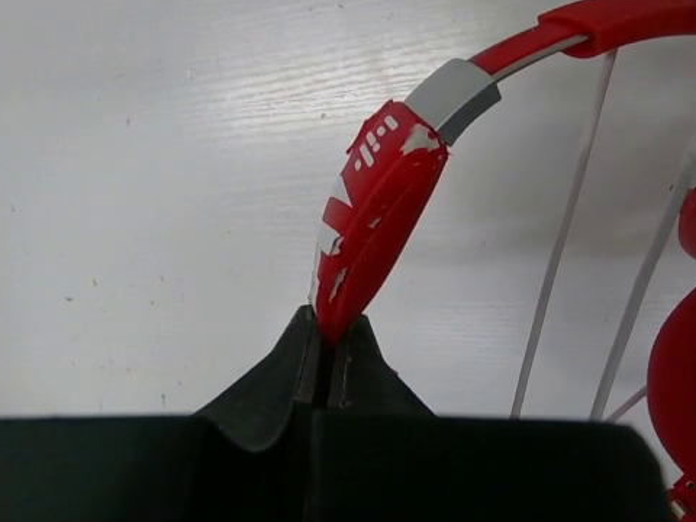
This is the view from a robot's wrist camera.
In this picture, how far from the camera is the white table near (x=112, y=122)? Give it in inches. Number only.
13.3
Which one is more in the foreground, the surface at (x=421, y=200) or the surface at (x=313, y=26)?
surface at (x=421, y=200)
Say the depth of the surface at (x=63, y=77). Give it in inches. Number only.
13.3
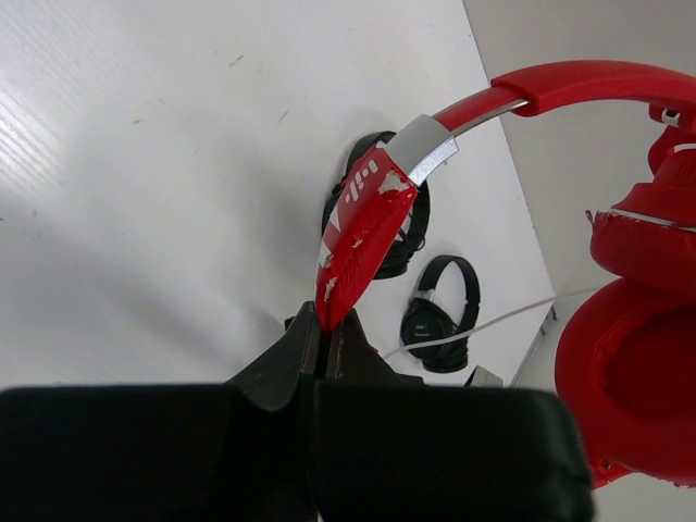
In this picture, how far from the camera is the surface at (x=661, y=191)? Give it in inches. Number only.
5.7
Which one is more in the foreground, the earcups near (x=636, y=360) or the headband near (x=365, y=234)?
headband
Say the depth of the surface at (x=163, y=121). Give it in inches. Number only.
13.3
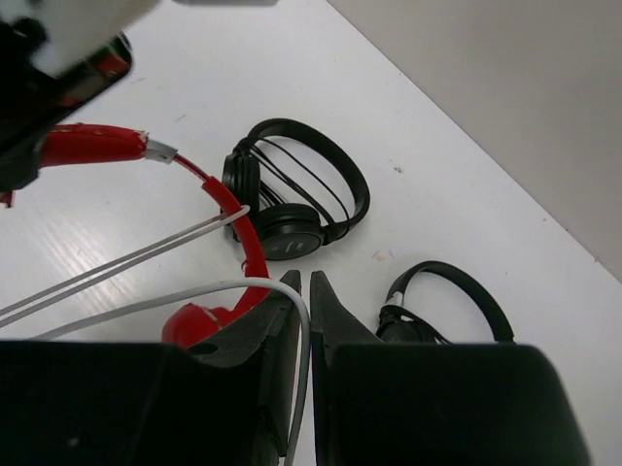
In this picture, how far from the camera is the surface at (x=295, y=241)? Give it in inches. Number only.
13.8
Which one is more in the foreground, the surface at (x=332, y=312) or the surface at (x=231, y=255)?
surface at (x=332, y=312)
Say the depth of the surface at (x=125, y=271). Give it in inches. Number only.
13.2
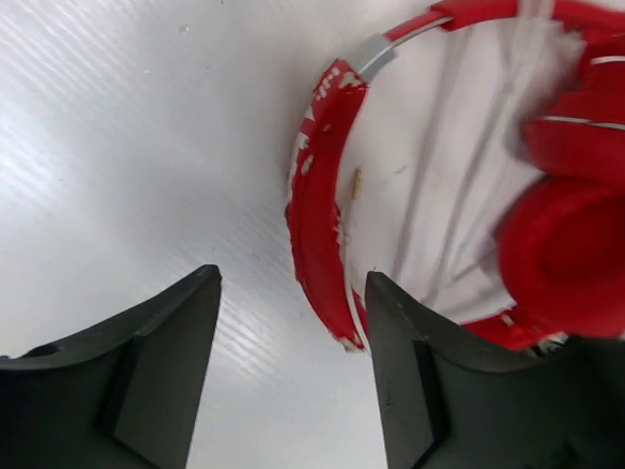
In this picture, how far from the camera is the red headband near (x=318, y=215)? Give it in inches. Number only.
6.7
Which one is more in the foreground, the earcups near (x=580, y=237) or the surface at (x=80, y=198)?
surface at (x=80, y=198)
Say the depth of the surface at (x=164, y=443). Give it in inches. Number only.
3.9
